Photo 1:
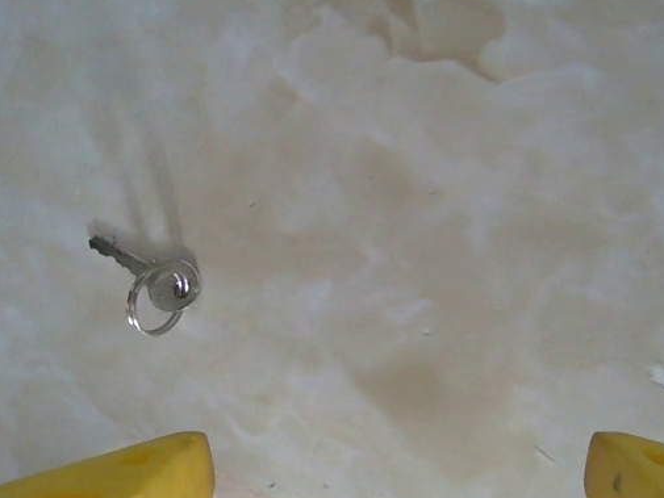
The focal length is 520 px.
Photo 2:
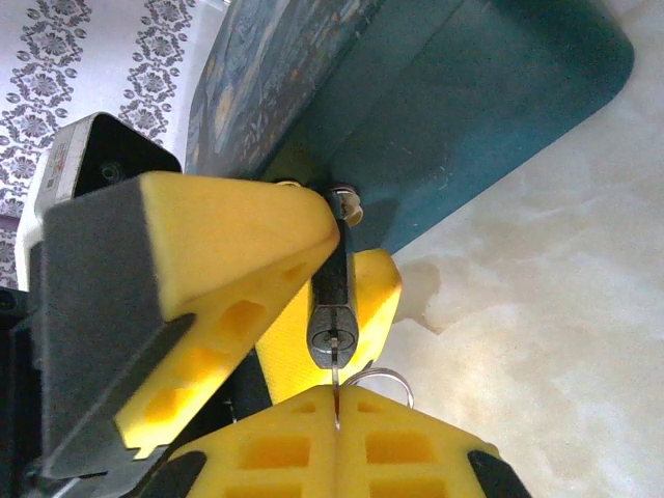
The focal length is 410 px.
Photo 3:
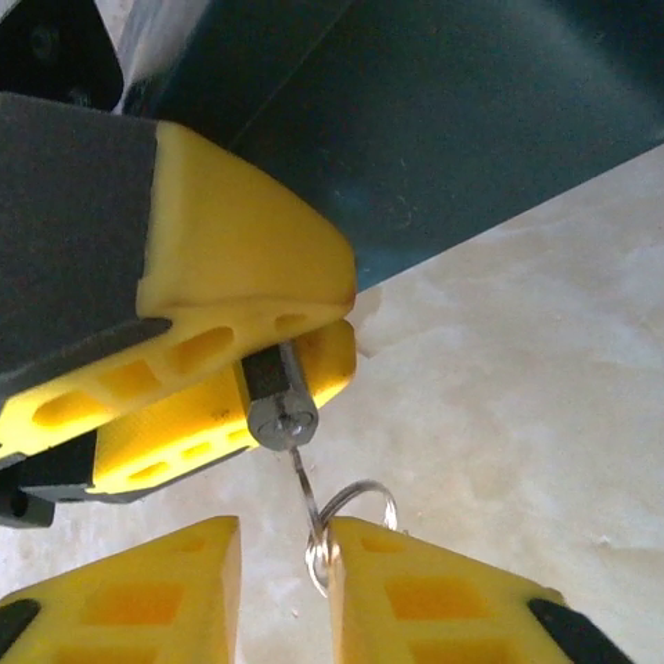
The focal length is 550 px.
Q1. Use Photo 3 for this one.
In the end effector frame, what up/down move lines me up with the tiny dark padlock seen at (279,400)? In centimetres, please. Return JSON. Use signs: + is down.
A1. {"down_cm": -2.0}

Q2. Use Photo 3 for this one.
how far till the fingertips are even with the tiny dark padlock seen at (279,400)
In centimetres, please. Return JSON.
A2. {"result_cm": 1.4}

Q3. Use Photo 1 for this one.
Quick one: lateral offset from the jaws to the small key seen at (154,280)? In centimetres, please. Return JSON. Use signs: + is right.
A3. {"right_cm": -7.7}

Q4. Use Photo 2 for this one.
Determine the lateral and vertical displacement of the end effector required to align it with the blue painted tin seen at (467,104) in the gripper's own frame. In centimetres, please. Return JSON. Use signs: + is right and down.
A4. {"right_cm": 3.3, "down_cm": -6.2}

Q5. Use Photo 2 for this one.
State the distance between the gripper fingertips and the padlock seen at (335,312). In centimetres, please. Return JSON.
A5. {"result_cm": 2.2}

